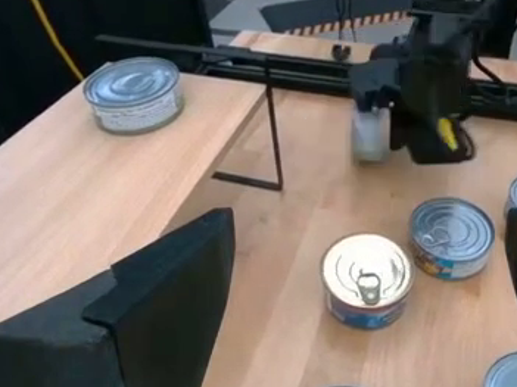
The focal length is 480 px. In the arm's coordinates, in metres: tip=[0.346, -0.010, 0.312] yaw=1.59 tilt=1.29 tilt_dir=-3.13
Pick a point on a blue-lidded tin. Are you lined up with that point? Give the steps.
Blue-lidded tin: at (451, 237)
Going straight down, the gripper lands: below the picture
Error right in the picture ≈ 0.121 m
Error up in the picture ≈ 0.261 m
Picture right, in the arm's axes = (cos(yaw), sin(yaw)) = (cos(1.59), sin(1.59)) = (-0.019, 1.000)
Picture up, in the arm's axes = (-sin(yaw), cos(yaw)) = (-1.000, -0.019)
Move = error right × picture right + error up × picture up = 0.121 × (-0.019, 1.000) + 0.261 × (-1.000, -0.019) = (-0.263, 0.116) m
Goal = tip + move = (0.346, -0.010) + (-0.263, 0.116) = (0.083, 0.106) m
Length of the move = √((-0.263)² + 0.116²) = 0.287 m
Lined up (within 0.02 m)? 0.287 ≥ 0.02, so no
